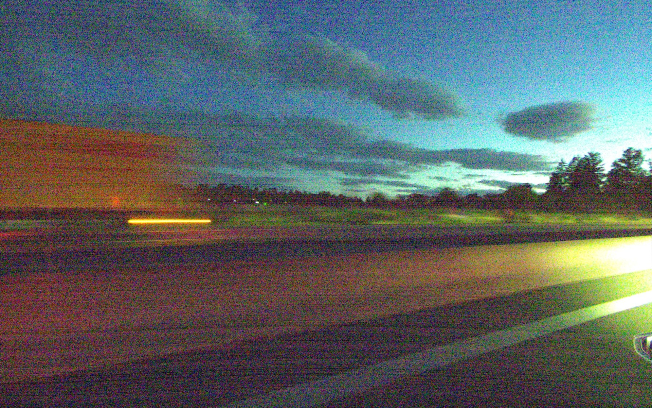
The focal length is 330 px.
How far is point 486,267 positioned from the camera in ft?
19.2

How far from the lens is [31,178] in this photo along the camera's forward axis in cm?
1149

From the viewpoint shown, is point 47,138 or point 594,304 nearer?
point 594,304

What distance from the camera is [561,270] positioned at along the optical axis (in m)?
6.84

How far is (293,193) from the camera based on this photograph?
37759mm

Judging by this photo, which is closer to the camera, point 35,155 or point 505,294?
point 505,294

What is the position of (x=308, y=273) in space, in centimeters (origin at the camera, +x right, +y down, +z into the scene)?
(-24, 79, 413)

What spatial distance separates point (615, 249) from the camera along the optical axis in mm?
8390

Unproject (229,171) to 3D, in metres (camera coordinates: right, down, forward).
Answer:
(-4.41, -1.48, 14.82)

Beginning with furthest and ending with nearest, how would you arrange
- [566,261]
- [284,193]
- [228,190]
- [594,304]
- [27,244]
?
1. [284,193]
2. [228,190]
3. [27,244]
4. [566,261]
5. [594,304]

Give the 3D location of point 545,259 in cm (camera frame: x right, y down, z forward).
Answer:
(438, 103, 674)

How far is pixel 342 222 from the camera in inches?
1072

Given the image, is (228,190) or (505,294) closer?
(505,294)

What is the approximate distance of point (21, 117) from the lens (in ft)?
37.2

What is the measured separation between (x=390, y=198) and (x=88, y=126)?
116 ft

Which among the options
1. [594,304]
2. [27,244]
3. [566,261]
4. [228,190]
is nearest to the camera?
[594,304]

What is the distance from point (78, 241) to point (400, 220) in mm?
23202

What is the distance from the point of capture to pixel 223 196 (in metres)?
14.7

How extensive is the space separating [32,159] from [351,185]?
20.4 metres

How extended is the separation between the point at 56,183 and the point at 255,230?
29.7 feet

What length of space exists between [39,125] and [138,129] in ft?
9.74

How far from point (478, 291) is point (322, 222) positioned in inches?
811

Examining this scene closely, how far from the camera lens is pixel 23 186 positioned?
11.4m
